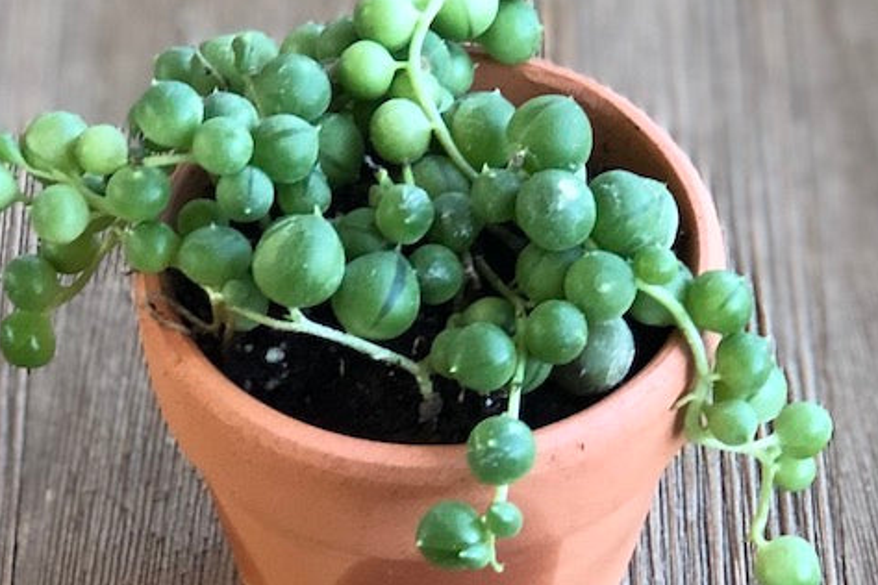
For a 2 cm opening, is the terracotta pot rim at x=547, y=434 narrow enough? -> No.
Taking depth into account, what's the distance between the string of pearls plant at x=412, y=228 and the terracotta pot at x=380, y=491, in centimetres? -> Just about 2.8 cm.
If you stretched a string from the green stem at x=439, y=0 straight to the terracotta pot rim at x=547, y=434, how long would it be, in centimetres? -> roughly 4.7 cm
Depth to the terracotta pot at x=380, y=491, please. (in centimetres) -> Around 26.0 cm.
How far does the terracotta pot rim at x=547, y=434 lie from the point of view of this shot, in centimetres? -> Depth: 25.8 cm.
